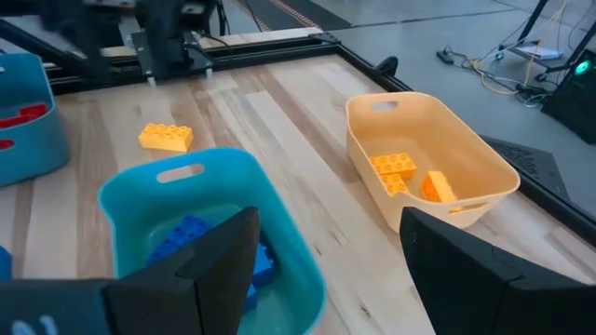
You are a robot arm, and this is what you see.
Tell me: left or right, which way does the yellow brick at pixel (166, 138) have to move in this photo to be in line with the gripper? Answer: right
In camera-relative terms, what left/right, up/down and forward/back movement carries the teal bin at pixel (35, 154) to the position of the yellow brick at pixel (166, 138)? (Unit: cm) Roughly is fine. Answer: 12 right / 3 up / 7 forward
Which direction on screen, down or up, brings the yellow brick at pixel (166, 138) to the blue block at pixel (6, 256)? Answer: down
